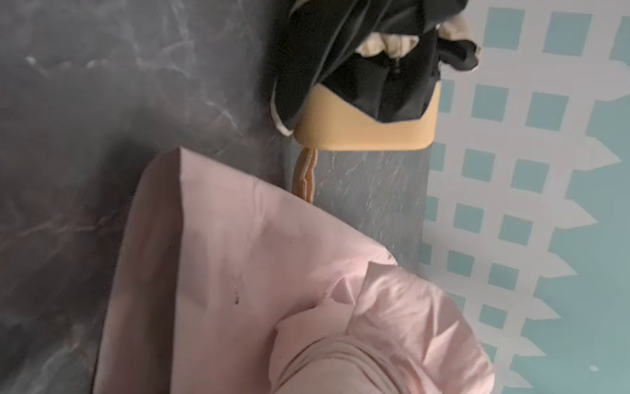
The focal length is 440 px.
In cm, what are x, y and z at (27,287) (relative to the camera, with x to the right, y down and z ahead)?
(-5.8, 1.7, 8.8)

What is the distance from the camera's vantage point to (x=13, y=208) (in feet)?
0.28

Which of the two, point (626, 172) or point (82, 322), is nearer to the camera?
point (82, 322)

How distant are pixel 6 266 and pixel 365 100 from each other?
105 millimetres

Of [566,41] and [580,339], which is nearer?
[566,41]

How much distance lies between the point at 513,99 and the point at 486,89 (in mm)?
25

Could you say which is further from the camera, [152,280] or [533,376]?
[533,376]

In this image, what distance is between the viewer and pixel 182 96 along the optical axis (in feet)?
0.39

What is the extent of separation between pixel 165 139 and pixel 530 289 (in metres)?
0.47

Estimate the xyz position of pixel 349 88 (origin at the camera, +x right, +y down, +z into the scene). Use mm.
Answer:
(11, -31, 145)

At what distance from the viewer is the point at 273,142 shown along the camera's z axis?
16.3cm

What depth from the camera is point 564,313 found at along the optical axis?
46.9cm

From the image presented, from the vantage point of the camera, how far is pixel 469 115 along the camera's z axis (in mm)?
430

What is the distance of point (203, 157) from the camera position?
12.2 centimetres

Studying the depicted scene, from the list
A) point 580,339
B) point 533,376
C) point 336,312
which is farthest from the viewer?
point 533,376

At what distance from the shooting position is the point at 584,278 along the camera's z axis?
44.3 centimetres

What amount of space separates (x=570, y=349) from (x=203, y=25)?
52.8 cm

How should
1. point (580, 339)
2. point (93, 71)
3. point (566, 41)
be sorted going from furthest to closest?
point (580, 339) > point (566, 41) > point (93, 71)

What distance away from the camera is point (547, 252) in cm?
44.9

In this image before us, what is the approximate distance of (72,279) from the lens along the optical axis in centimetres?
9.7

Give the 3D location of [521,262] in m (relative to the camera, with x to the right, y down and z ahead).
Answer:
(0.225, 0.069, 0.468)

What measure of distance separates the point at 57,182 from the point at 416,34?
0.10 m

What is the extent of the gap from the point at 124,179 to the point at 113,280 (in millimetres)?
23
